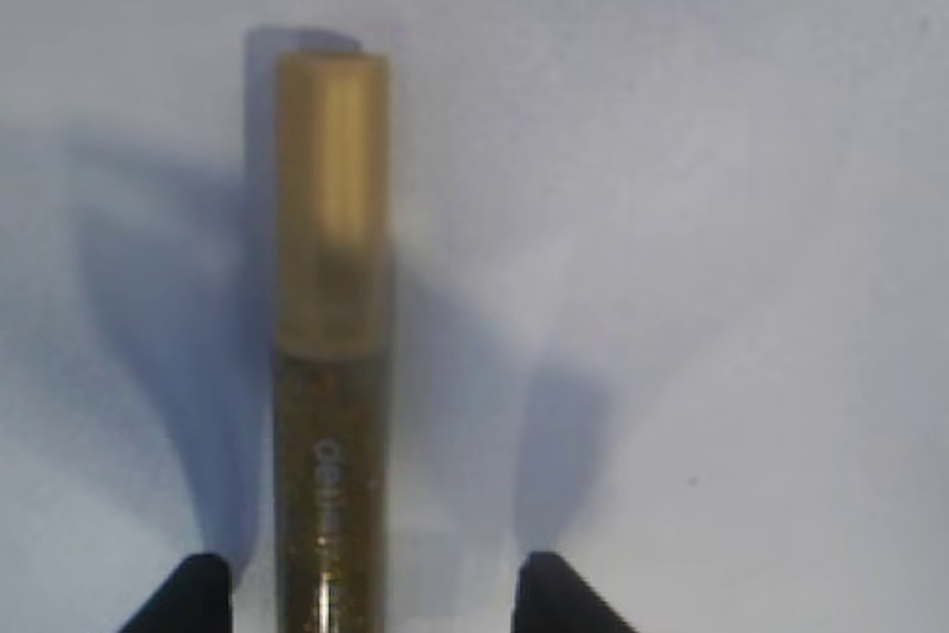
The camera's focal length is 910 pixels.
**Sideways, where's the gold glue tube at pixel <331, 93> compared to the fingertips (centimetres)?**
Best guess: 0.5 centimetres left.

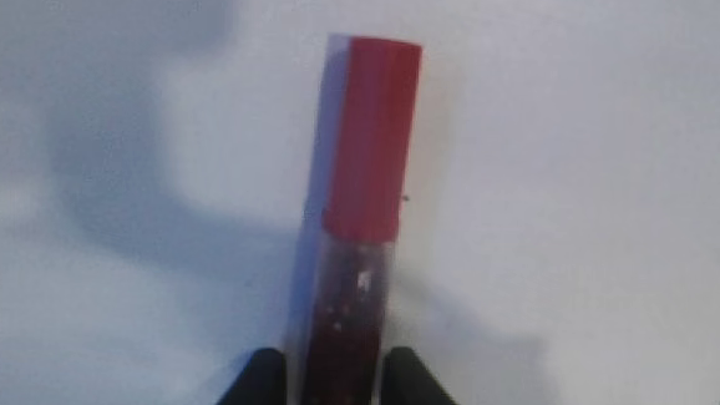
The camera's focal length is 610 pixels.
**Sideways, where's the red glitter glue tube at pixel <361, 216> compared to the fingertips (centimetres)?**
Best guess: 0.4 centimetres right.

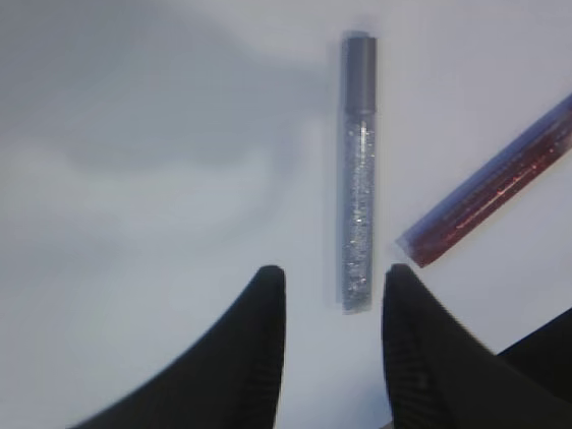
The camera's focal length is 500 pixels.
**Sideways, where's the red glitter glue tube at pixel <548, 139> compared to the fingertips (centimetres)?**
Best guess: 9.4 centimetres right.

